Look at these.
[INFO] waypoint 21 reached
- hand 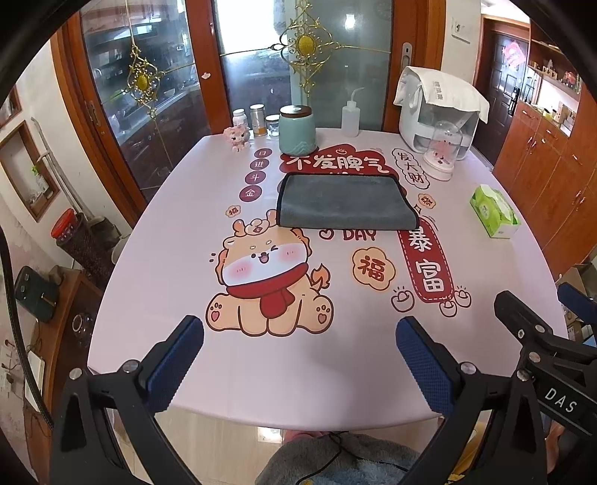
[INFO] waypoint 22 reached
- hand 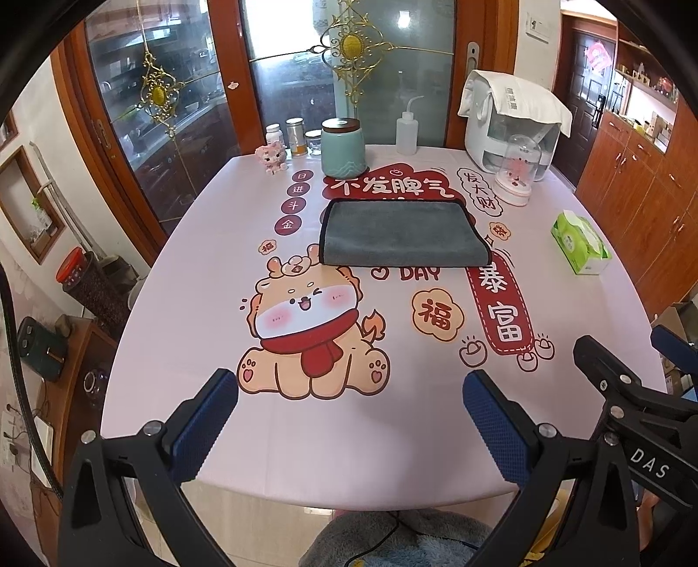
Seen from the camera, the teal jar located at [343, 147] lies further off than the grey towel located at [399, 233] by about 7.2 centimeters.
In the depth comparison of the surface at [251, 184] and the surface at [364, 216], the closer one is the surface at [364, 216].
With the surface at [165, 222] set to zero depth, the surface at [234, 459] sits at -80.8 centimeters.
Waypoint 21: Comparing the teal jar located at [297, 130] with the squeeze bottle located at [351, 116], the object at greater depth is the squeeze bottle.
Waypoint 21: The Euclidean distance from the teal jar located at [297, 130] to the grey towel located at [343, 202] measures 25.5 centimeters.
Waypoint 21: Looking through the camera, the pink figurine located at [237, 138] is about 65.1 centimeters away.
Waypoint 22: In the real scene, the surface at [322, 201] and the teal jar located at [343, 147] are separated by 13.9 centimeters, point to point.
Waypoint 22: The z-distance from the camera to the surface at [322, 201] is 56.2 centimeters.
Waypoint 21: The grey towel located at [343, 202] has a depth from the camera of 48.7 centimeters.
